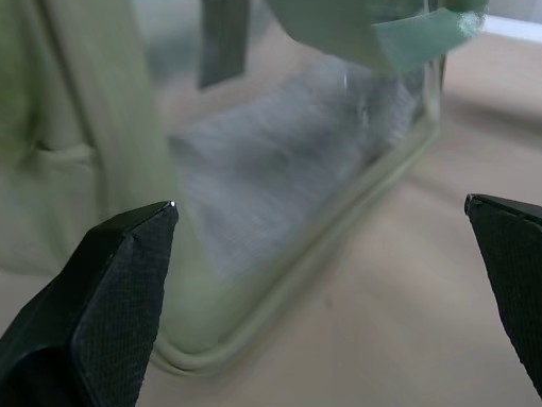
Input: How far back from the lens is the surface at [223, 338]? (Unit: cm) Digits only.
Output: 18
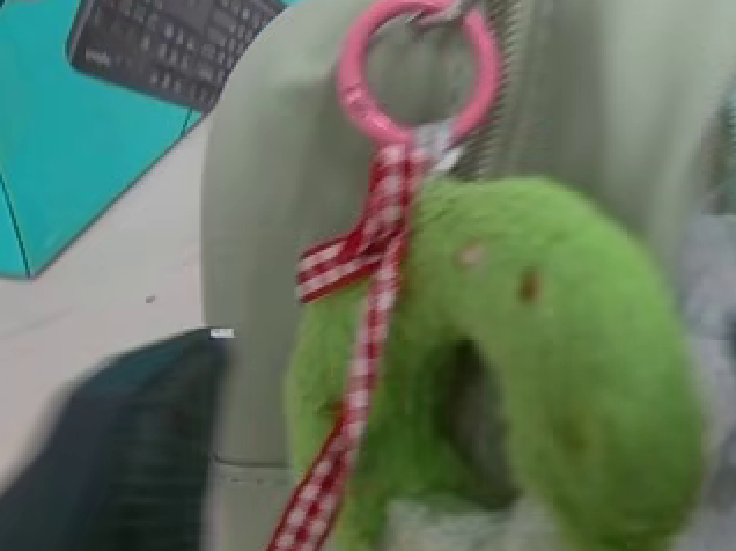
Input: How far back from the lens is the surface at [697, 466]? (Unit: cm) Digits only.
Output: 9
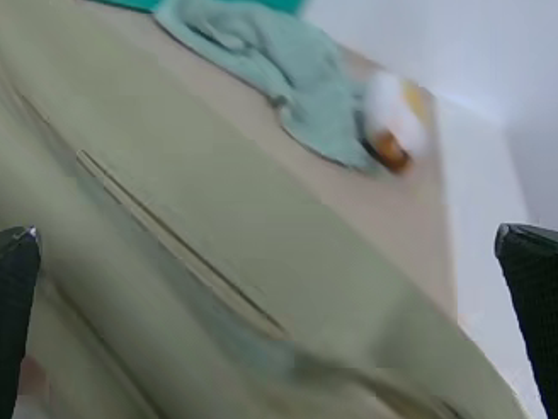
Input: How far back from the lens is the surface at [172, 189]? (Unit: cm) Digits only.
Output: 13
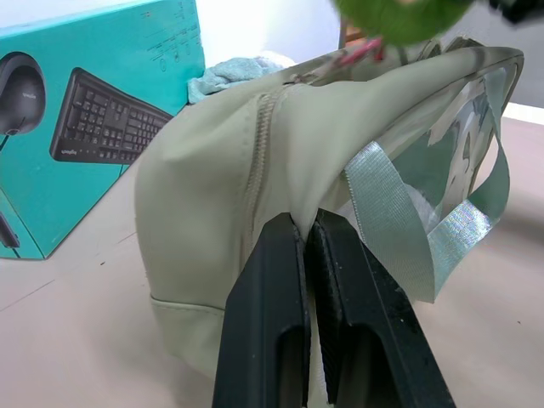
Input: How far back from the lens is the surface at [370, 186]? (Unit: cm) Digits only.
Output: 11
